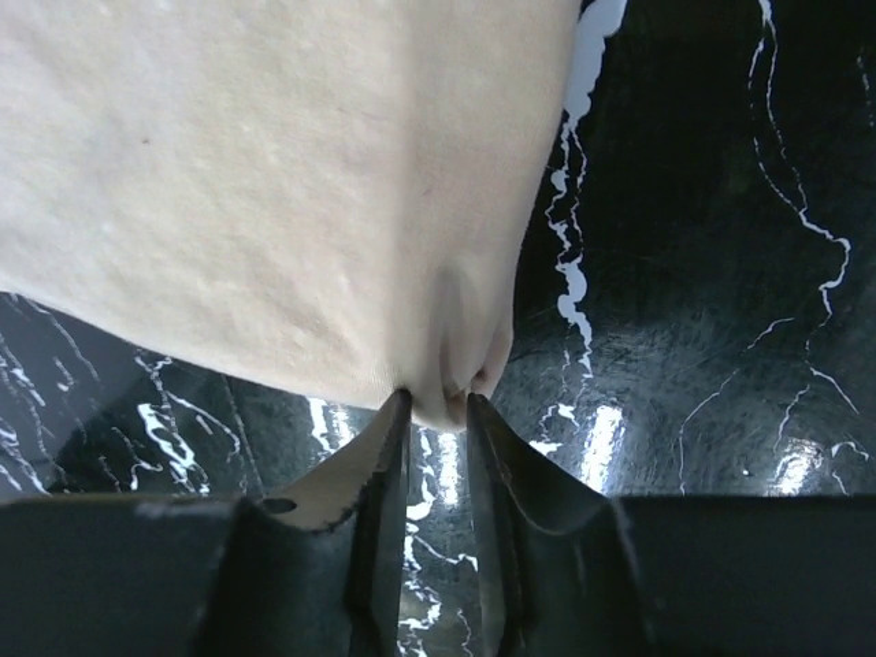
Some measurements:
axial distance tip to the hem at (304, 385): 0.015 metres
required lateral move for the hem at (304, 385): left
